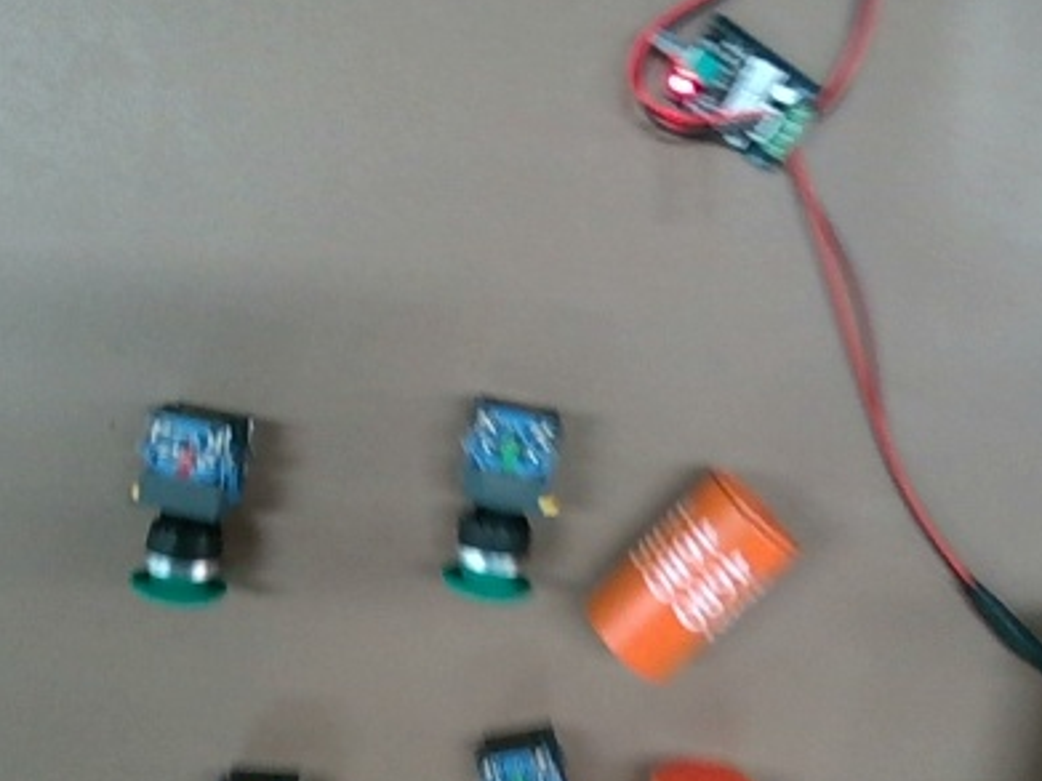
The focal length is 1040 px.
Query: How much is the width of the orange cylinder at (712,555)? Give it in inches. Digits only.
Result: 1.9
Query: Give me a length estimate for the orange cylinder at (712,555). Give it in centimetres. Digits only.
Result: 8.4
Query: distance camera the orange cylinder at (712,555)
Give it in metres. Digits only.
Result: 0.398
